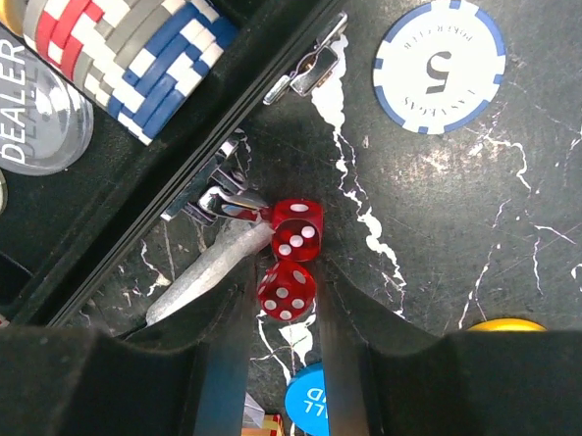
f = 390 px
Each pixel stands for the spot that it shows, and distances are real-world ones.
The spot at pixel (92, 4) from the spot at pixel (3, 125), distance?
7.7 centimeters.
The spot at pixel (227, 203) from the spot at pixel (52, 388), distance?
8.8 centimeters.
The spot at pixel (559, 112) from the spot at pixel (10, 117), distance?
18.3 centimeters.
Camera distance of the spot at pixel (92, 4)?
8.0 centimeters.
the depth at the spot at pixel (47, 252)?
15.8 centimeters.
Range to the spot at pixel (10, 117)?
12.9 centimeters.
